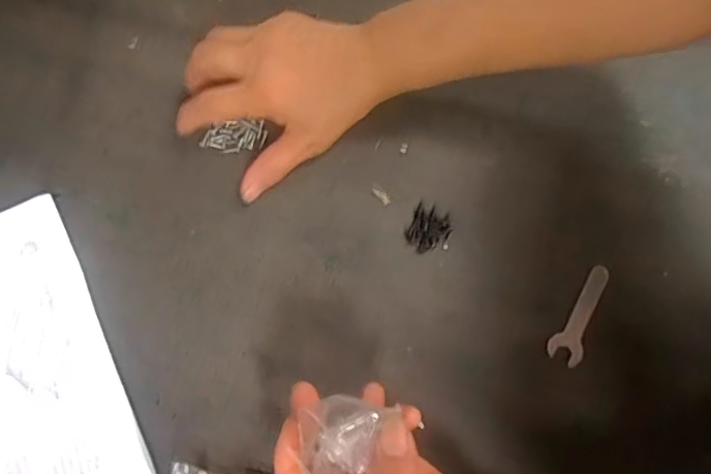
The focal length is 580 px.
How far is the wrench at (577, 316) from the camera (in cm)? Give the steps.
Edges: (603, 266), (550, 358)
Actual size across the view ≈ 6.8 cm
Size in pixels = √((603 - 550)² + (358 - 266)²) = 106 px
Distance from the camera = focal length × actual size / size in pixels = 580 × 6.8 / 106 = 37.2 cm
